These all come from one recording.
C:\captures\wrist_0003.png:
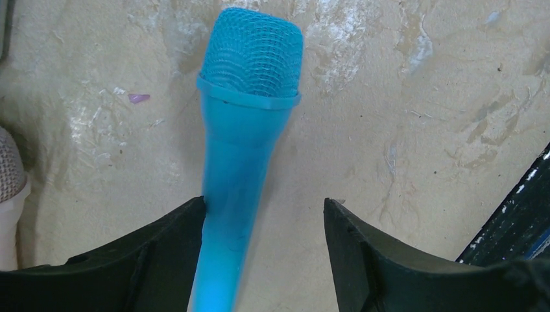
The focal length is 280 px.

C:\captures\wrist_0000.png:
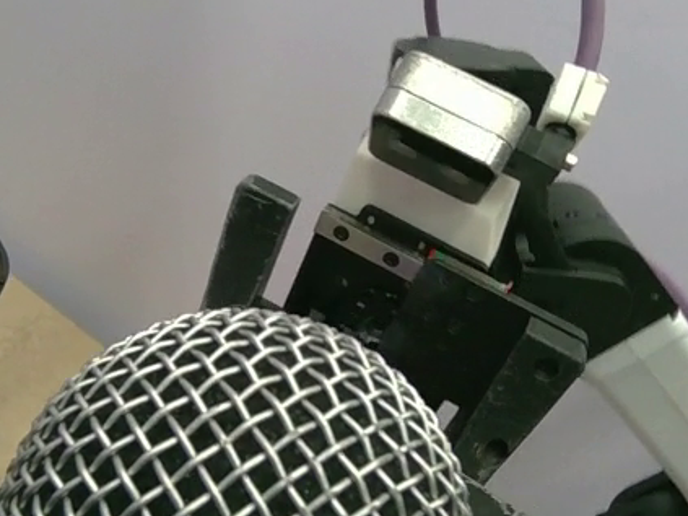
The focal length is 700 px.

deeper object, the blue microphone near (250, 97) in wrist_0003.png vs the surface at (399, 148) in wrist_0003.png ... the surface at (399, 148) in wrist_0003.png
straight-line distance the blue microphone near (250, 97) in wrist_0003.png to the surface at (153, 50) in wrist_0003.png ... 69 mm
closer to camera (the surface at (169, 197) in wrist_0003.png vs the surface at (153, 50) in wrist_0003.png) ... the surface at (153, 50) in wrist_0003.png
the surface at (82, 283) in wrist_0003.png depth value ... 54 mm
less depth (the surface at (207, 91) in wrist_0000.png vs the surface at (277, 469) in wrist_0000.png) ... the surface at (277, 469) in wrist_0000.png
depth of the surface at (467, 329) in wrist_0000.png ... 246 mm
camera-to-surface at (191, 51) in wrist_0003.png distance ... 147 mm
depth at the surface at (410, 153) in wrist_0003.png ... 195 mm
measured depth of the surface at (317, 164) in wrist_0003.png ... 187 mm
